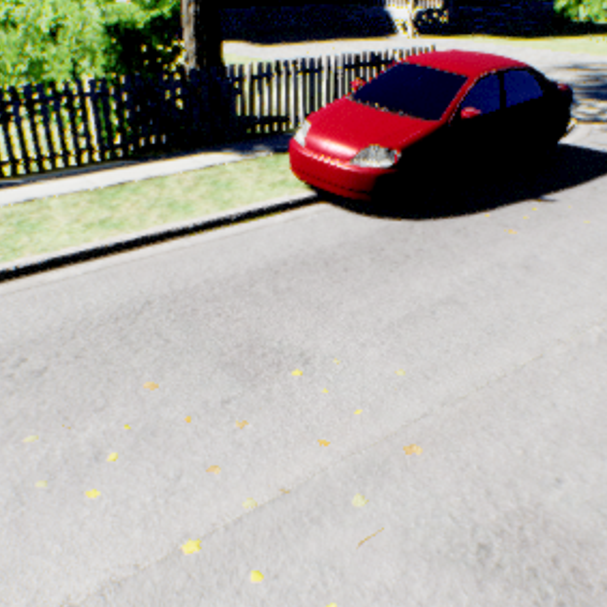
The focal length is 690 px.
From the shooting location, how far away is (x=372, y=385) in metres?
5.28

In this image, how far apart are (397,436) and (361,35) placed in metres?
28.5

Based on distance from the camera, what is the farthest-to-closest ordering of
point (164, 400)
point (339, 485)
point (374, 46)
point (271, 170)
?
point (374, 46), point (271, 170), point (164, 400), point (339, 485)

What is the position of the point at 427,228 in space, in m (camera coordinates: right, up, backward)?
(1.55, 0.91, -8.45)

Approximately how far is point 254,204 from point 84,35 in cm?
444

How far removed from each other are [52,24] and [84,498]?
1041cm

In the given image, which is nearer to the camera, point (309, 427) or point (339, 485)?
point (339, 485)

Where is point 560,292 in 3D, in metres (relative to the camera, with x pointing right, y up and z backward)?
(2.57, 0.10, -6.74)

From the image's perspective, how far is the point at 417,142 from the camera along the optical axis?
8610mm

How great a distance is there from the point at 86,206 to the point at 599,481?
6.98 metres

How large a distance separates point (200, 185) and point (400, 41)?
20.9 metres

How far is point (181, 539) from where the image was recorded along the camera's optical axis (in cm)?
387

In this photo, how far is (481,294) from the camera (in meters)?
6.71

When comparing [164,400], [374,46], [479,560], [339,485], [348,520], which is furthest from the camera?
[374,46]

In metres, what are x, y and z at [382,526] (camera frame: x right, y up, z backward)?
(0.47, -1.30, -3.92)

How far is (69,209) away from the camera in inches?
348

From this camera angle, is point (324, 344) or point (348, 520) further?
point (324, 344)

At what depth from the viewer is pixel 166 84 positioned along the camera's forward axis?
37.3 feet

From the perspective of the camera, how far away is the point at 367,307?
21.3 feet

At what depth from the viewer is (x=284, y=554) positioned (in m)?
3.75

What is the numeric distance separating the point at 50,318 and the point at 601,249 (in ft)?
19.5

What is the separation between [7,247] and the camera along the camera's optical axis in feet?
25.1

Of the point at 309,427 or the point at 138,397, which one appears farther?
the point at 138,397
